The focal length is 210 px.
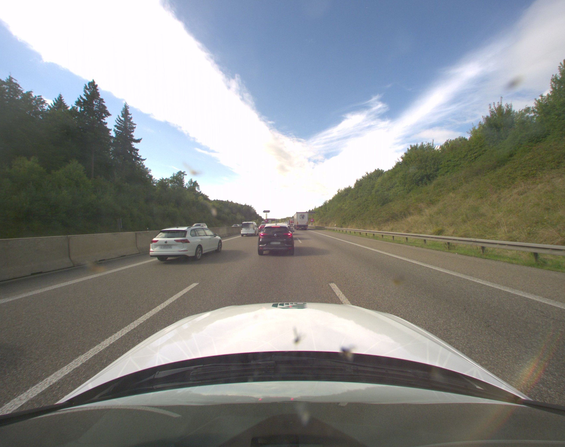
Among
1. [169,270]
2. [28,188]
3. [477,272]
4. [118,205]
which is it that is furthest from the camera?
[118,205]

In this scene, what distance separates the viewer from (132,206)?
4852cm

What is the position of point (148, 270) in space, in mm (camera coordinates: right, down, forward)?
(-4750, 1647, 7278)

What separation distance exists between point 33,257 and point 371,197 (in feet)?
146

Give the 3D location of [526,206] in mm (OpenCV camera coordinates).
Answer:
(14618, -956, 12854)

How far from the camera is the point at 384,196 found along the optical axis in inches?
1382

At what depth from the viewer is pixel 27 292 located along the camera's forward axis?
16.2 ft

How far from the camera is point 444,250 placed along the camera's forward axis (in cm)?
1147

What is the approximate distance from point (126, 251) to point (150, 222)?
40.0 m

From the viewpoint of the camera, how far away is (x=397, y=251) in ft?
36.3

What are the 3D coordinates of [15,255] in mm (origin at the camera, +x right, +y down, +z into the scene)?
(-8201, 974, 6388)

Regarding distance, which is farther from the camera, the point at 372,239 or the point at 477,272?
the point at 372,239

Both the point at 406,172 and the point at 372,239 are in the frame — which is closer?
the point at 372,239

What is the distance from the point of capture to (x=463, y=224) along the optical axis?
51.6ft

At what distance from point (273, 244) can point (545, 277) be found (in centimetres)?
860

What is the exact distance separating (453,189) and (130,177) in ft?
299

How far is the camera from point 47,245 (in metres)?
7.25

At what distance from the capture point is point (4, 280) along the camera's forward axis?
5.98 m

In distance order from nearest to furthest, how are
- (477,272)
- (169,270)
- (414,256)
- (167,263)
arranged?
1. (477,272)
2. (169,270)
3. (167,263)
4. (414,256)

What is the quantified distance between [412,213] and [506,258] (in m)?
16.6

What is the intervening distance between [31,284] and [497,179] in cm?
2813

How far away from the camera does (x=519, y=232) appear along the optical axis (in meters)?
11.2

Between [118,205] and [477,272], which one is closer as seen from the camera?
[477,272]
